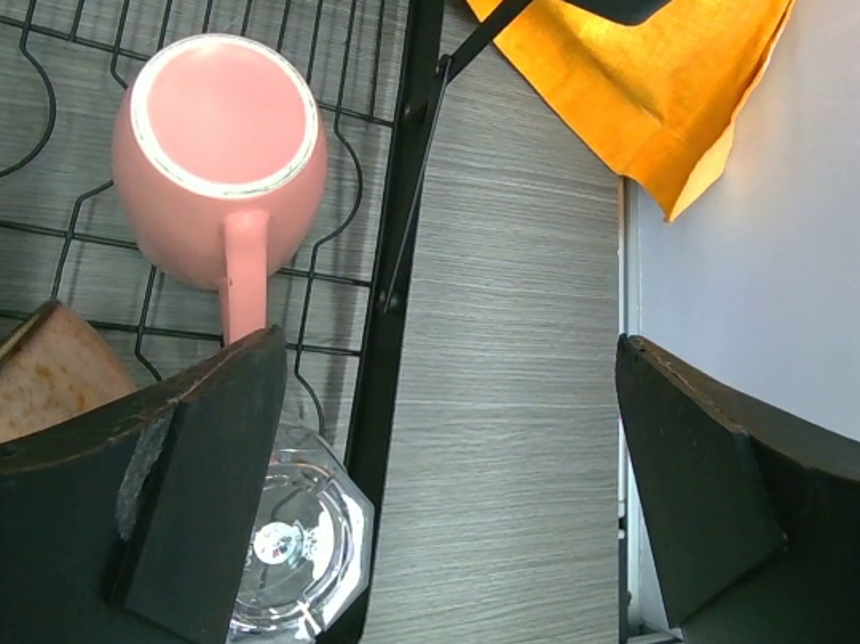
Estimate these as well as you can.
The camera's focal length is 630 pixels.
The width across the pink mug works out to 2.8 inches.
Measured from the camera, the pink mug is 7.8 inches away.
